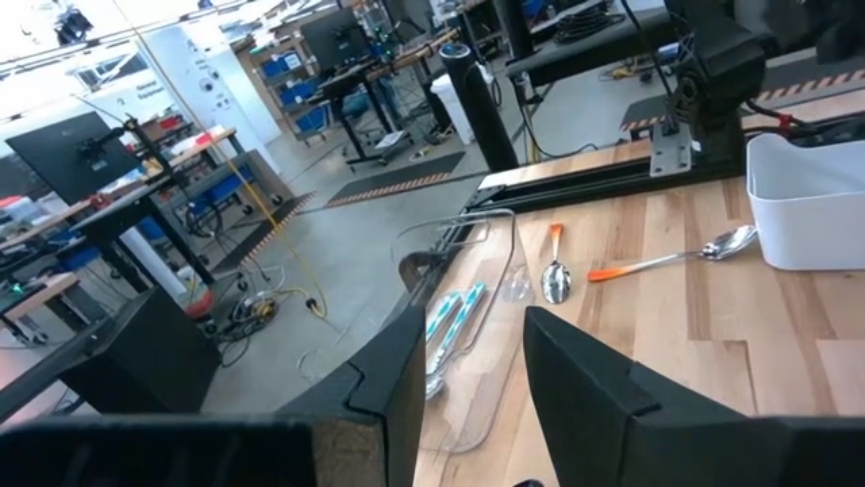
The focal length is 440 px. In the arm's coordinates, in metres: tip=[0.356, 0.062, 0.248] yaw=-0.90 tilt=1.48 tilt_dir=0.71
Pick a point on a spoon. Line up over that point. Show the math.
Spoon: pixel (731, 242)
Where the gripper would land: below the image
Error right in the image ≈ 0.222 m
Error up in the image ≈ 0.312 m
Image right, in the arm's axes = (cos(yaw), sin(yaw)) = (cos(-0.90), sin(-0.90)) = (0.622, -0.783)
Image up, in the arm's axes = (-sin(yaw), cos(yaw)) = (0.783, 0.622)
Move = error right × image right + error up × image up = 0.222 × (0.622, -0.783) + 0.312 × (0.783, 0.622) = (0.382, 0.020) m
Goal = tip + move = (0.356, 0.062) + (0.382, 0.020) = (0.738, 0.082) m
Length of the move = √(0.382² + 0.020²) = 0.383 m
Lined up before the move (within 0.02 m)? 0.383 ≥ 0.02, so no
